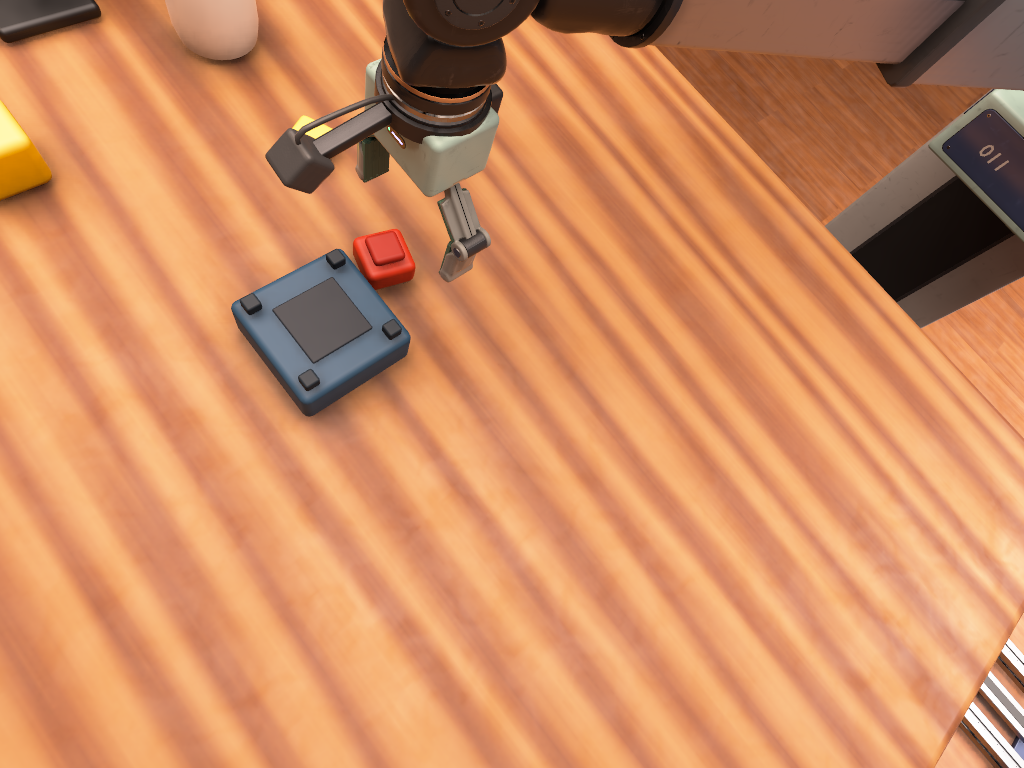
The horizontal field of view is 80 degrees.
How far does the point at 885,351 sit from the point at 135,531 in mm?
719

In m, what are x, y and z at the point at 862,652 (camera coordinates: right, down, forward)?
(0.304, 0.233, 0.527)

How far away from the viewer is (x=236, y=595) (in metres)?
0.42

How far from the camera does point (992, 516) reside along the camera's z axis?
0.61 m

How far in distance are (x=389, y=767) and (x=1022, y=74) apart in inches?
26.67

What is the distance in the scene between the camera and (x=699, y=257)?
638 mm

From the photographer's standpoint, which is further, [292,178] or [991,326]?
[991,326]

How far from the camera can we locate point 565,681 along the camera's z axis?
1.504 feet

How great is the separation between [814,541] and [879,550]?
0.229 ft

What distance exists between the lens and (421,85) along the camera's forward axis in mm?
321

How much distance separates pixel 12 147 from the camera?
0.45 metres

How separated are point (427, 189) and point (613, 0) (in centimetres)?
15.1

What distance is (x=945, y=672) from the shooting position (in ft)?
1.77

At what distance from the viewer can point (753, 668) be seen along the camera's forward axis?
0.50m

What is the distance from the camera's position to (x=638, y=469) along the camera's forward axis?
535 millimetres

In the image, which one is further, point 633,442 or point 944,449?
point 944,449

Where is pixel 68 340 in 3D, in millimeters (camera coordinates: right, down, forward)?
(-333, -33, 456)

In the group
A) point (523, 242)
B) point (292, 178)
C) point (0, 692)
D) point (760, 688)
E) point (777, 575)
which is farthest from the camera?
point (523, 242)

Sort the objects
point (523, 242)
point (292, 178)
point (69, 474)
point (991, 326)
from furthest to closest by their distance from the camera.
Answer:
1. point (991, 326)
2. point (523, 242)
3. point (69, 474)
4. point (292, 178)

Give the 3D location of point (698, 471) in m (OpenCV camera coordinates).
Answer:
(0.169, 0.079, 0.549)

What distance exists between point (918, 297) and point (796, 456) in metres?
0.76

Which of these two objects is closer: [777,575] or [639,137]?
[777,575]

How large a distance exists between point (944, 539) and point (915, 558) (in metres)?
0.04
